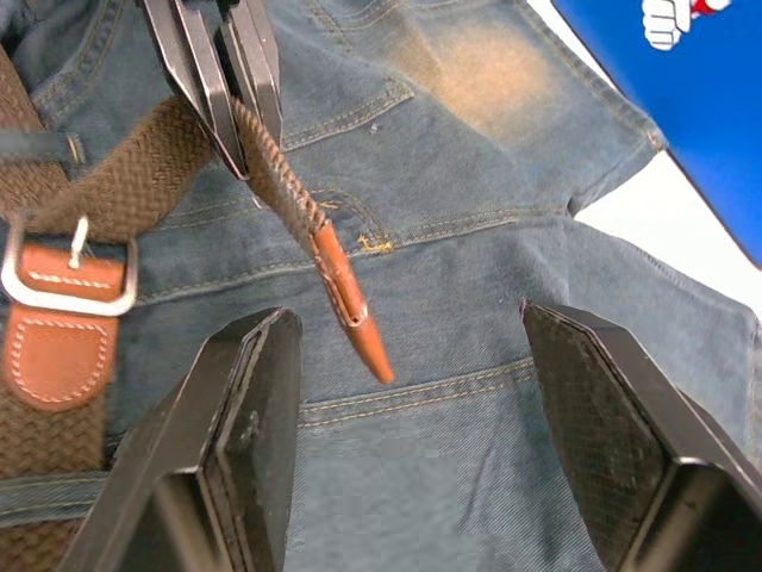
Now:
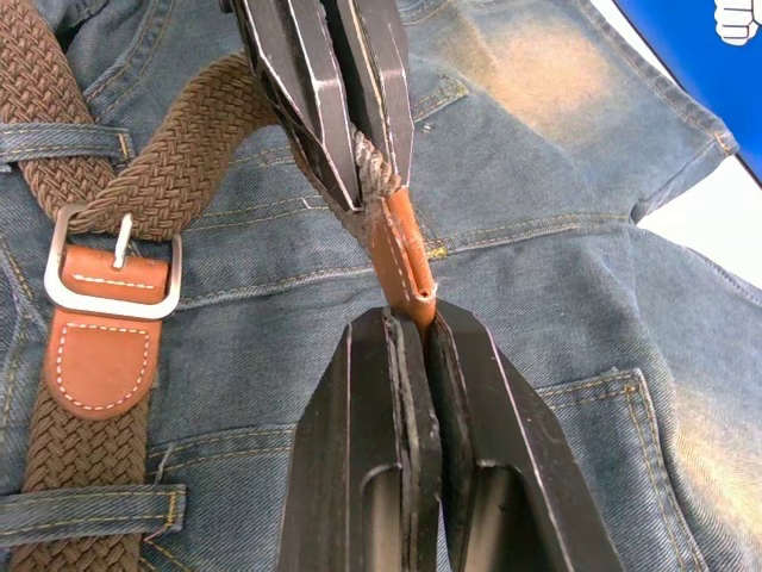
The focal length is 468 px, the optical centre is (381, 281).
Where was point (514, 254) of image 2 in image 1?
[457, 246]
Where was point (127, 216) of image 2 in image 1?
[84, 219]
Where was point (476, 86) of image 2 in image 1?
[422, 88]
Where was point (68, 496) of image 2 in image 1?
[28, 484]
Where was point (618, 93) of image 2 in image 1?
[559, 93]
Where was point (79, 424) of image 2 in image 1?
[37, 416]
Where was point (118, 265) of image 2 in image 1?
[74, 265]
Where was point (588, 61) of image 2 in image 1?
[530, 63]
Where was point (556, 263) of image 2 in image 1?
[495, 255]
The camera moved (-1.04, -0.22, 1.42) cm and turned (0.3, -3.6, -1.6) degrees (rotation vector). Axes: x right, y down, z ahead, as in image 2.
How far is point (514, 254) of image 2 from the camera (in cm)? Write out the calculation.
Same point in image 1: (457, 246)
Lens distortion: small
Without the rotation = (457, 246) rotated by (-0.3, 3.6, 1.6) degrees = (488, 251)
Parallax in x = 488 - 514 = -26 px
Pixels from centre = 488 - 381 = 107 px
Depth = (focal length · move right - pixels from centre · move ahead) / parallax = (468 · (-1.04) - 107 · 1.42) / (-26) = (-486.72 - 151.94) / (-26) = -638.66 / (-26) = 24.6 cm
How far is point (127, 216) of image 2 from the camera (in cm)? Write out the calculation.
Same point in image 1: (84, 219)
Lens distortion: small
Without the rotation = (84, 219) rotated by (-0.3, 3.6, 1.6) degrees = (126, 216)
Parallax in x = 126 - 127 = -1 px, too small to triangulate
Depth ≈ 16.3 cm
